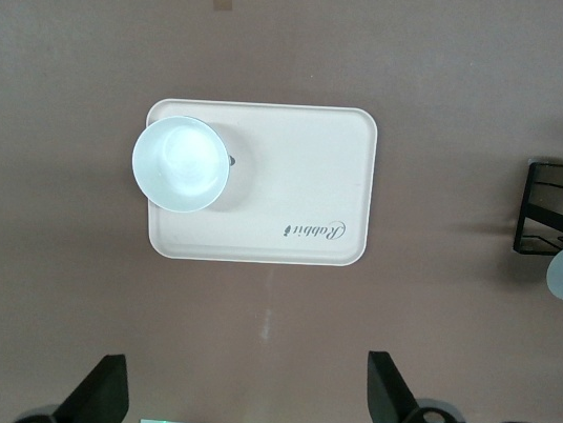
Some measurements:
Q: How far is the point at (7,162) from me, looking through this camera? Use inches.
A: 21.7 in
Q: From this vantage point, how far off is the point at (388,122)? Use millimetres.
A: 547 mm
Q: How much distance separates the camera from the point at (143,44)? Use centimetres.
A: 51.7 cm
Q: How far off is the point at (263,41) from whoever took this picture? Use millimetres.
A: 519 mm
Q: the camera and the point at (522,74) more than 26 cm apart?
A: yes
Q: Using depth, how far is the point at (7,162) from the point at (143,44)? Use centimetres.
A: 25.0 cm
